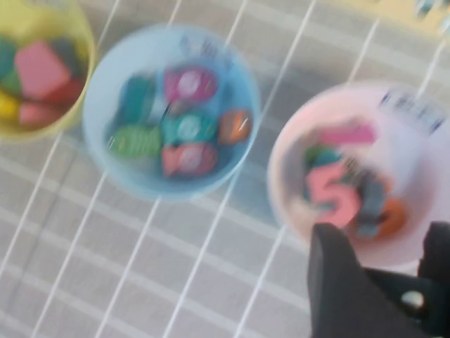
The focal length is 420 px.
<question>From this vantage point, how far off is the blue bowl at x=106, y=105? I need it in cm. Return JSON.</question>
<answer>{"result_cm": 30.8}</answer>
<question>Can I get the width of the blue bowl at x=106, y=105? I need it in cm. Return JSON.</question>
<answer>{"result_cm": 12.0}</answer>
